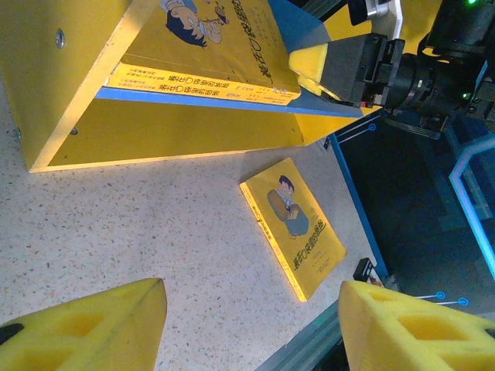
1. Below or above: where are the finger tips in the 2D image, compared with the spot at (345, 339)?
above
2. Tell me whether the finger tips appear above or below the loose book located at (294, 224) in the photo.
below
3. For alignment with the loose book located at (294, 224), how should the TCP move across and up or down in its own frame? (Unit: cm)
7.0 to the right and 21.5 down
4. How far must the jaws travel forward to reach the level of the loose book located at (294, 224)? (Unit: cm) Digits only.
35.4
